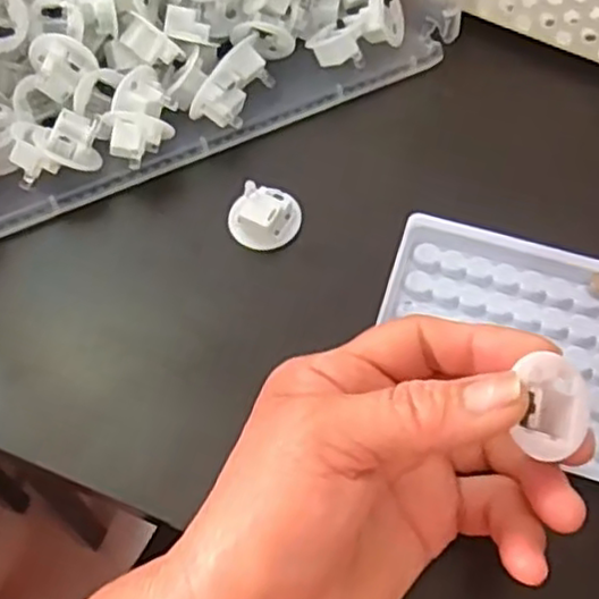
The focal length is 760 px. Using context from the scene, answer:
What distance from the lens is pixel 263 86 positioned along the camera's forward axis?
392 millimetres

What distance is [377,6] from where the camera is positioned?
0.387 meters

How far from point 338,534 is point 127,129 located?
0.693ft

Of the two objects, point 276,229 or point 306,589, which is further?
point 276,229

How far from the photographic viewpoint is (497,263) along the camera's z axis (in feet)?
1.099

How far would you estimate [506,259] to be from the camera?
1.101ft

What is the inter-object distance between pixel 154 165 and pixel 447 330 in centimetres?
17.5

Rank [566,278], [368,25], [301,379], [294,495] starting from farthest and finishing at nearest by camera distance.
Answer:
[368,25] → [566,278] → [301,379] → [294,495]

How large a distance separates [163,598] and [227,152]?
218 millimetres

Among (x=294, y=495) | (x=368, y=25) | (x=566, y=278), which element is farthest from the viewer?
(x=368, y=25)

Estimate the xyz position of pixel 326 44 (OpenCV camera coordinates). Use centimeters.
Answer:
(1.4, -13.1, 38.7)

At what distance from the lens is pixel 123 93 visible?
0.354 metres

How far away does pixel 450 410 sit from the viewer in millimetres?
225

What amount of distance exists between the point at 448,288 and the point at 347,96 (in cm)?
12.4

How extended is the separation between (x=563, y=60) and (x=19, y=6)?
0.279m

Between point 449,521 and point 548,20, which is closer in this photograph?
point 449,521

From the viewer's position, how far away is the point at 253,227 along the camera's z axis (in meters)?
0.340

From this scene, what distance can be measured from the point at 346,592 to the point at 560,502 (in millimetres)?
72

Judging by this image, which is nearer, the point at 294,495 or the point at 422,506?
the point at 294,495

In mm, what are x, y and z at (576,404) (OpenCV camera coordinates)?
(88, 33, 245)

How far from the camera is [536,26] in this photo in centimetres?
40.1

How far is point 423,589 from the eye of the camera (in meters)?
0.293

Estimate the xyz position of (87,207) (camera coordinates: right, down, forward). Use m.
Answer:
(-0.102, -0.045, 0.362)
